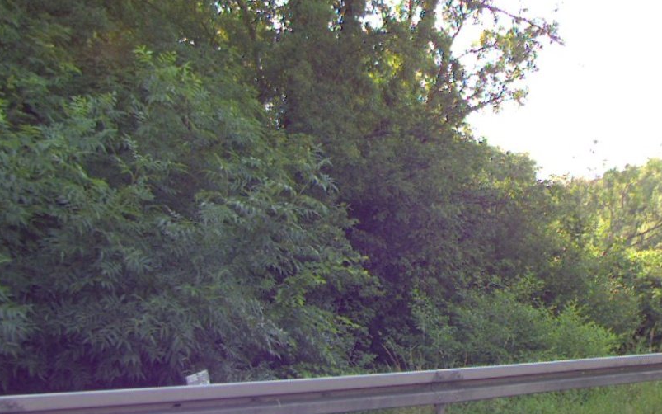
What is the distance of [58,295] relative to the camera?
686 cm

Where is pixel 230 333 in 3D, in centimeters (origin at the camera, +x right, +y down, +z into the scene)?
(-93, 113, 745)

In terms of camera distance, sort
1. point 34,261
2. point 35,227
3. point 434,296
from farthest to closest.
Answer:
point 434,296 → point 35,227 → point 34,261

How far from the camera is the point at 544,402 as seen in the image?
853cm

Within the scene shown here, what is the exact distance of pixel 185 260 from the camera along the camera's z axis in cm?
732

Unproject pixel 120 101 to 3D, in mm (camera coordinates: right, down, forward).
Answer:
(-2675, -1271, 10535)

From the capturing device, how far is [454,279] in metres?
18.1

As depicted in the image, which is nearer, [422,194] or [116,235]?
[116,235]

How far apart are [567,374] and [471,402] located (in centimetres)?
106

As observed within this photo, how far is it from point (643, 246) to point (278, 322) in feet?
83.9

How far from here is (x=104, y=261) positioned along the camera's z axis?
6.88 metres

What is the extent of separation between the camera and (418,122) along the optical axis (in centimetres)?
1831

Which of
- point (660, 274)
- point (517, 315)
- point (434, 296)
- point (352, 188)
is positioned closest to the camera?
point (517, 315)

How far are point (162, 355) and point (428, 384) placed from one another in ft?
8.06

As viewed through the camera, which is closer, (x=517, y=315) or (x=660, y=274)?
(x=517, y=315)

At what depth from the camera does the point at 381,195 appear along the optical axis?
54.8ft

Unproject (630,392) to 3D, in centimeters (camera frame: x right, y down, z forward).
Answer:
(350, 207, 929)

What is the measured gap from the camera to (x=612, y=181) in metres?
28.9

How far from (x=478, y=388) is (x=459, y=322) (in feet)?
24.8

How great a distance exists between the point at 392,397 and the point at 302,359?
2173 mm

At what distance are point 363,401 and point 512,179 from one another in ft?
45.9

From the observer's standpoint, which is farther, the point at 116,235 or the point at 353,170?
the point at 353,170

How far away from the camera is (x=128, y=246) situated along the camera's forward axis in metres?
6.94
